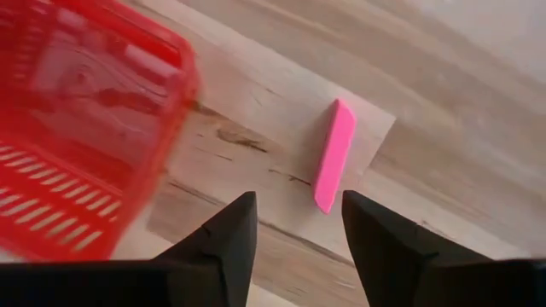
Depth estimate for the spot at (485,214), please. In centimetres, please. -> Looks like 16.0 centimetres.
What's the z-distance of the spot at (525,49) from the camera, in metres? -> The depth is 0.143 metres.
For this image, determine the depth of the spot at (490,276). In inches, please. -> Close to 1.7 inches.
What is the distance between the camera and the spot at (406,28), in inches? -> Roughly 5.7 inches.
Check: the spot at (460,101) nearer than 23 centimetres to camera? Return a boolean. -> true
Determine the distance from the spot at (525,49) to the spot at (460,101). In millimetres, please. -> About 40 millimetres apart.
